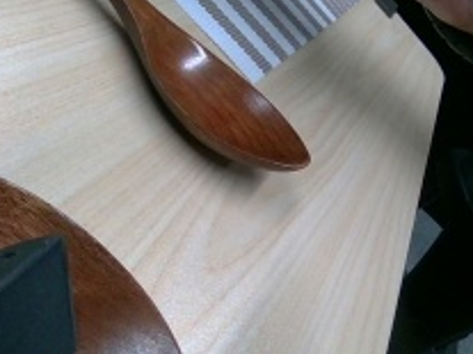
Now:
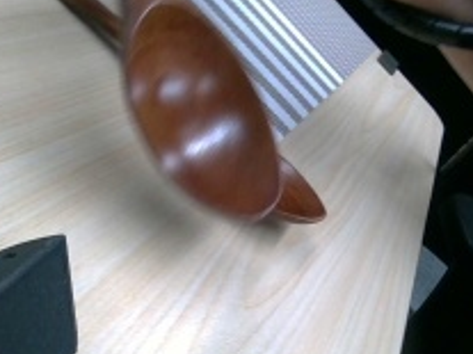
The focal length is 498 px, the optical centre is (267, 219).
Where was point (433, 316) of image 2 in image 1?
[426, 277]
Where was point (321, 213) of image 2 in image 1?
[304, 159]
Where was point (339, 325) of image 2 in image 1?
[323, 290]
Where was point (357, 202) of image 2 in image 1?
[349, 150]
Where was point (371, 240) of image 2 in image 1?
[363, 194]
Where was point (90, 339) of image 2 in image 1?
out of view
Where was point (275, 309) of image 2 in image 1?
[246, 272]
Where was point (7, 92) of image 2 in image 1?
out of view
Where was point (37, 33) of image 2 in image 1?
out of view
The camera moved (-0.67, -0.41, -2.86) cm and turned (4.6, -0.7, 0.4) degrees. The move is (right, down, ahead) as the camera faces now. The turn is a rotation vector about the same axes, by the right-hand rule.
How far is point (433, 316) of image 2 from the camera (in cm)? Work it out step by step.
In image 1: (426, 277)
Lens distortion: small
Without the rotation = (426, 277) rotated by (-4.6, 0.7, -0.4) degrees = (435, 317)
Parallax in x = 435 − 433 = 2 px, too small to triangulate
Estimated depth ≈ 44.2 cm
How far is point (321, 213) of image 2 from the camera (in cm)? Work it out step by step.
In image 1: (304, 159)
Lens distortion: small
Without the rotation = (304, 159) rotated by (-4.6, 0.7, -0.4) degrees = (310, 199)
Parallax in y = 199 − 213 = -14 px
Pixels from centre = 199 − 219 = -20 px
Depth = (focal length × move down − pixels from centre × move ahead) ÷ parallax = (498 × (-0.41) − (-20) × (-2.86)) ÷ (-14) = (-204.18 − 57.2) ÷ (-14) = -261.38 ÷ (-14) = 18.7 cm
